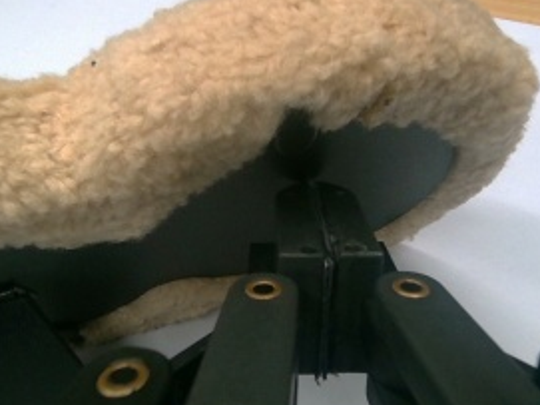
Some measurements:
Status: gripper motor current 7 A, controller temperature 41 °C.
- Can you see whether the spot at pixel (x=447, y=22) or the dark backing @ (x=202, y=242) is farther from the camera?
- the dark backing @ (x=202, y=242)
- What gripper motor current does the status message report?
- 7 A
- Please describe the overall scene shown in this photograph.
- A fluffy, tan, fleece-like item with a smooth dark underside lies above a pale surface. Dark mechanical parts, some with brass-coloured rings at their joints, extend into the view from below and meet the item near the centre.
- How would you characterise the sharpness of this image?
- Somewhat soft and low in resolution.
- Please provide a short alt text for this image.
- A dark gripper reaches towards a fuzzy tan object with a dark underside.
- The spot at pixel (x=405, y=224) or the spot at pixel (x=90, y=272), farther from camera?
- the spot at pixel (x=405, y=224)
